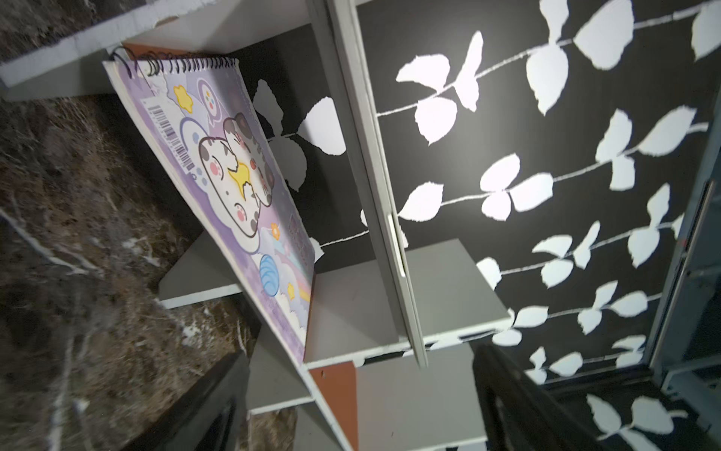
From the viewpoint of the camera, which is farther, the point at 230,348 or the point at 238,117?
the point at 230,348

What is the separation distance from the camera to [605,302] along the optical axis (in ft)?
2.206

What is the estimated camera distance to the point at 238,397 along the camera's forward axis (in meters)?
0.090

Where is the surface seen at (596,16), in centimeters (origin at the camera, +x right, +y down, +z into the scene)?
(40.5, -31.6, 41.9)

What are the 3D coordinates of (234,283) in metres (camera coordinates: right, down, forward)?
(-0.113, 0.057, 0.238)

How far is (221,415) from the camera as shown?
0.082 metres

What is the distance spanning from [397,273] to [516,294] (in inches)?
23.77

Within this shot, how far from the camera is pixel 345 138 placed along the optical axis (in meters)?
0.187

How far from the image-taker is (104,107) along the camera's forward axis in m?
0.263

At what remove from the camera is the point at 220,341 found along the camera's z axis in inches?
13.48

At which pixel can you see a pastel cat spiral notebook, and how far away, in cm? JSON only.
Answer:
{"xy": [234, 175], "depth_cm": 23.7}

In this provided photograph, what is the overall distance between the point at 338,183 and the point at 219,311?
30.0cm

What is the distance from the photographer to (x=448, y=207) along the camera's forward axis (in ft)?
1.819

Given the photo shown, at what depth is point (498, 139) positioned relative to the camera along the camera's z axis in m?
0.496

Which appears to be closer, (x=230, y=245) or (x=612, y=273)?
(x=230, y=245)

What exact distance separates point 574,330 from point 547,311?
4.64 inches

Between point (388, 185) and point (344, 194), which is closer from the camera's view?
point (388, 185)

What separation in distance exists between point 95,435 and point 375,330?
0.248 m
